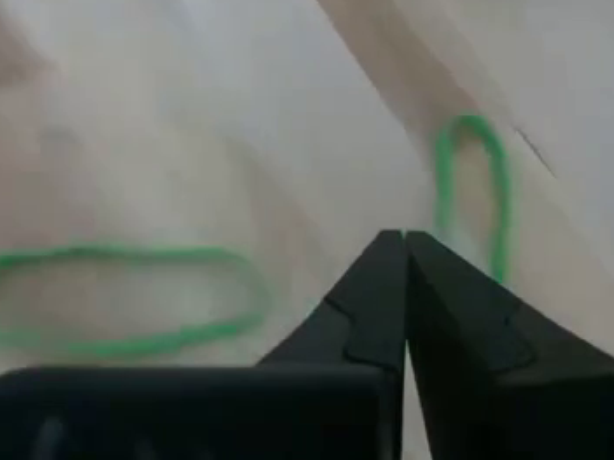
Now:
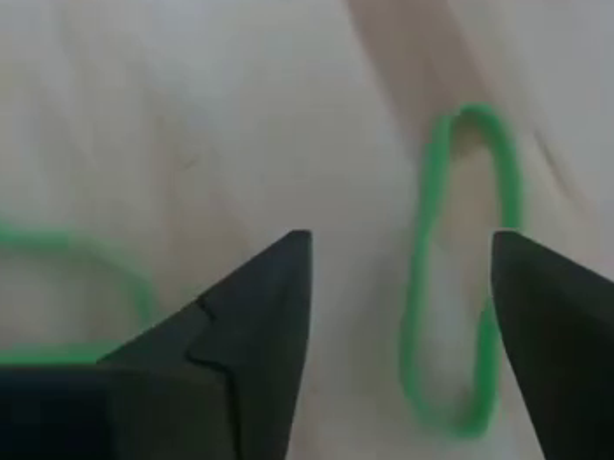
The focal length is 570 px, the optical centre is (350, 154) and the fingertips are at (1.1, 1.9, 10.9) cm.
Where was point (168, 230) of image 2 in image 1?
[264, 234]
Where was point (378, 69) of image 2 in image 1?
[385, 98]
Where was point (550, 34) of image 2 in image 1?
[511, 54]
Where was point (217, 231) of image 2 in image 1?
[298, 230]
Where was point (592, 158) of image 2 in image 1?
[565, 142]
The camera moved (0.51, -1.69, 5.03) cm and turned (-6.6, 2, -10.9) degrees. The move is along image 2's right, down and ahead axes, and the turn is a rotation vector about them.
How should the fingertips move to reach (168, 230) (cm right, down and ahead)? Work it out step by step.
In image 1: (264, 234)
Lens distortion: small
Corrected for the turn = (264, 234) rotated by (6.6, -2, 10.9) degrees = (237, 149)
Shift in y = 149 - 230 = -81 px
Pixels from centre = 149 - 154 = -5 px
Depth = (focal length * move down - pixels from centre * move ahead) / shift = (570 * (-1.69) - (-5) * 5.03) / (-81) = (-963.3 - (-25.15)) / (-81) = -938.15 / (-81) = 11.6 cm
Right of the camera = (x - centre x) * depth / focal length = (168 - 350) * 11.6 / 570 = -3.7 cm
Down from the camera = (y - centre y) * depth / focal length = (230 - 154) * 11.6 / 570 = 1.5 cm
From the fingertips = (right, down, depth) - fingertips = (-3.7, 1.5, 11.6) - (1.1, 1.9, 10.9) = (-4.8, -0.4, 0.7) cm
Is that point where the fingertips would close? maybe
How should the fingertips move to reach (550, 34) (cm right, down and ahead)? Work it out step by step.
In image 1: (511, 54)
Lens distortion: small
Corrected for the turn = (511, 54) rotated by (6.6, -2, 10.9) degrees = (516, 18)
Shift in x = 516 - 550 = -34 px
Pixels from centre = 516 - 350 = 166 px
Depth = (focal length * move right - pixels from centre * move ahead) / shift = (570 * 0.51 - 166 * 5.03) / (-34) = (290.7 - 834.98) / (-34) = -544.28 / (-34) = 16.0 cm
Right of the camera = (x - centre x) * depth / focal length = (550 - 350) * 16.0 / 570 = 5.6 cm
Down from the camera = (y - centre y) * depth / focal length = (34 - 154) * 16.0 / 570 = -3.4 cm
From the fingertips = (right, down, depth) - fingertips = (5.6, -3.4, 16.0) - (1.1, 1.9, 10.9) = (4.5, -5.3, 5.1) cm
Is that point where the fingertips would close? no
